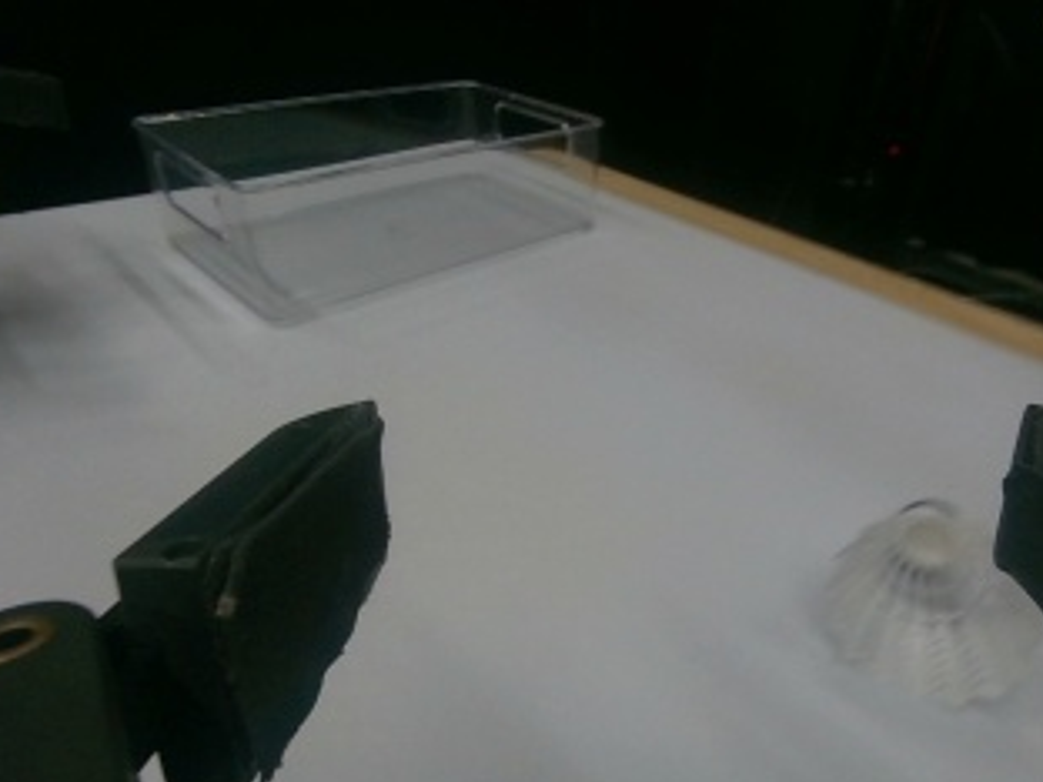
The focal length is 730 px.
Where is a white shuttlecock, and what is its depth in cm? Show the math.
Location: (934, 623)
Endpoints: (867, 528), (982, 696)
Apparent size = √((982 − 867)² + (696 − 528)²) = 204 px
Physical size ≈ 7.2 cm
Distance from the camera = focal length × physical size ÷ apparent size = 730 × 7.2 ÷ 204 = 25.8 cm
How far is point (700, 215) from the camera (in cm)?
58.1
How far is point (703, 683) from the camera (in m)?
0.231
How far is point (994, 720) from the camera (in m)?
0.227
